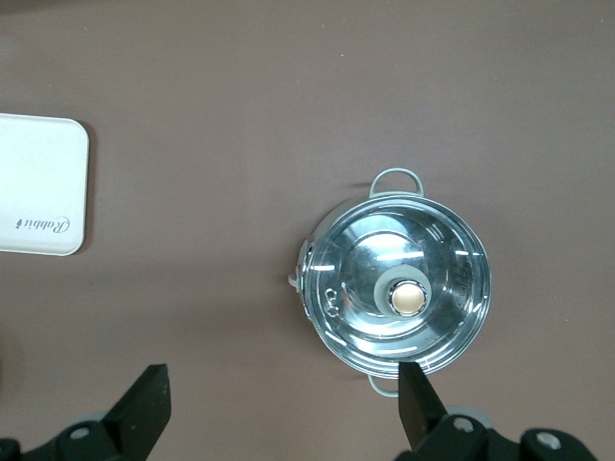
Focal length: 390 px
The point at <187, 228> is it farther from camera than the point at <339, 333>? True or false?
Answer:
True
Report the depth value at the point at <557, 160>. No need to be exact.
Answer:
61 centimetres
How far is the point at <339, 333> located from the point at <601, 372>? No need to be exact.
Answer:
47 centimetres
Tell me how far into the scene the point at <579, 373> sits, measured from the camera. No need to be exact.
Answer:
64 centimetres
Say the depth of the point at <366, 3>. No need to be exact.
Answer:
60 centimetres
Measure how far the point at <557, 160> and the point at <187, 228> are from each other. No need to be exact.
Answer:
60 centimetres
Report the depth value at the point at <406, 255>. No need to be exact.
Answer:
60 centimetres
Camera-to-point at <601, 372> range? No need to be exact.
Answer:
63 centimetres
